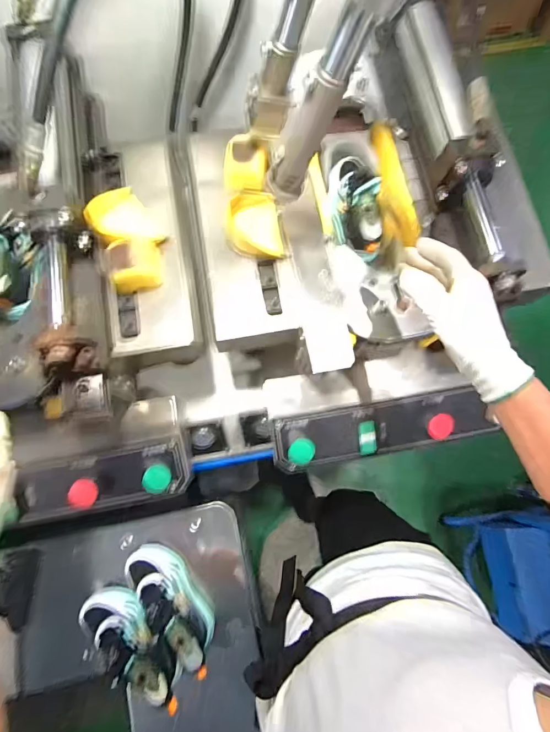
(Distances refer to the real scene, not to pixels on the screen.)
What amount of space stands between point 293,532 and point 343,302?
1058mm

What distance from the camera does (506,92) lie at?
82.80 inches

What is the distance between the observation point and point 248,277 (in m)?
0.583

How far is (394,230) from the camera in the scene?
0.675 m

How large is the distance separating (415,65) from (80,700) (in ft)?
3.751

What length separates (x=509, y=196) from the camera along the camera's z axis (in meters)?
0.617

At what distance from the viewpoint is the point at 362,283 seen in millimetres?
565

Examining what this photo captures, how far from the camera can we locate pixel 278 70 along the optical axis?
0.465m

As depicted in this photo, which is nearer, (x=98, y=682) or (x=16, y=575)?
(x=16, y=575)

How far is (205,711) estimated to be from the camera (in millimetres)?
659

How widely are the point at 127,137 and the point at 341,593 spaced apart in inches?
35.38

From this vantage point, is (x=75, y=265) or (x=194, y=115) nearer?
(x=75, y=265)

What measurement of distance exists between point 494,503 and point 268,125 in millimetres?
1334

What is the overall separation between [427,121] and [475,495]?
1.211 metres

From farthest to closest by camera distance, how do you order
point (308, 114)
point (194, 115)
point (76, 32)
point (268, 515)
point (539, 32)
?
1. point (539, 32)
2. point (268, 515)
3. point (194, 115)
4. point (76, 32)
5. point (308, 114)

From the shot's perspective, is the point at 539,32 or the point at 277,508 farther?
the point at 539,32

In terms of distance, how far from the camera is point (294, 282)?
58.2cm

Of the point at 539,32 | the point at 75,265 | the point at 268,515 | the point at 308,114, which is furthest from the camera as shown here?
the point at 539,32

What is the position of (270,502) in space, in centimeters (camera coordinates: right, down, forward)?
(-1.5, 50.8, 143.4)

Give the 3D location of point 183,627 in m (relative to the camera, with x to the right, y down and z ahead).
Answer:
(-0.147, 0.419, 0.617)

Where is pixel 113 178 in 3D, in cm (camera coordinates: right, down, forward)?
(-26.1, -30.5, 62.5)

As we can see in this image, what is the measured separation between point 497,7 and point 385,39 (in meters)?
1.938

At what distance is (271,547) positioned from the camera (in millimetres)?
1342
